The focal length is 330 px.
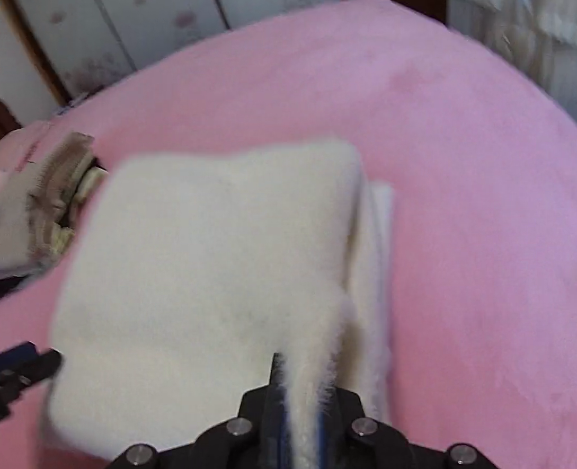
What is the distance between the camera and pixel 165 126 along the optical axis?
61.6cm

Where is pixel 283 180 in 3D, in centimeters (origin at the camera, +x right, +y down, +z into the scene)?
(-0.4, -3.7, 22.3)

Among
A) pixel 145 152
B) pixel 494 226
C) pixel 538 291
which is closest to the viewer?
pixel 538 291

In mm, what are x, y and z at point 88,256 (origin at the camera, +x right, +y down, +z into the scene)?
(-168, 13, 234)

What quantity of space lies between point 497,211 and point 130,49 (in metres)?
2.34

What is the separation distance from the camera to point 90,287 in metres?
0.21

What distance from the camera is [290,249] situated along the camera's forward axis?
0.17 meters

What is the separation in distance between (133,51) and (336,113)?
6.823 ft

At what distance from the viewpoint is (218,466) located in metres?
0.05

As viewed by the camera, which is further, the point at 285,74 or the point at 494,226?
the point at 285,74

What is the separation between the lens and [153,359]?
16.0cm

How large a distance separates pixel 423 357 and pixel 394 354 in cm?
2.0

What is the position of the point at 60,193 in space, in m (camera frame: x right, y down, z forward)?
(-0.388, -0.084, 0.450)

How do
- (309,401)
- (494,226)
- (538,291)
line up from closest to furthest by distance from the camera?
1. (309,401)
2. (538,291)
3. (494,226)

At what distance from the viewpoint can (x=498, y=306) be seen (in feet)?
0.64

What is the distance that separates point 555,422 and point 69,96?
9.531ft

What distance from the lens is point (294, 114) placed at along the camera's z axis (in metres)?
0.46

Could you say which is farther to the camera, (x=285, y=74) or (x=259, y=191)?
(x=285, y=74)

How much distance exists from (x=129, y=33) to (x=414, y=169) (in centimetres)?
222.4

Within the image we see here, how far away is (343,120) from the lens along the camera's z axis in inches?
15.98

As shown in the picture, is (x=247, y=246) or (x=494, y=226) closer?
(x=247, y=246)

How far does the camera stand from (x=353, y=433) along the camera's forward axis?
6.6 centimetres

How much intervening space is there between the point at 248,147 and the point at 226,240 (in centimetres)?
26.6
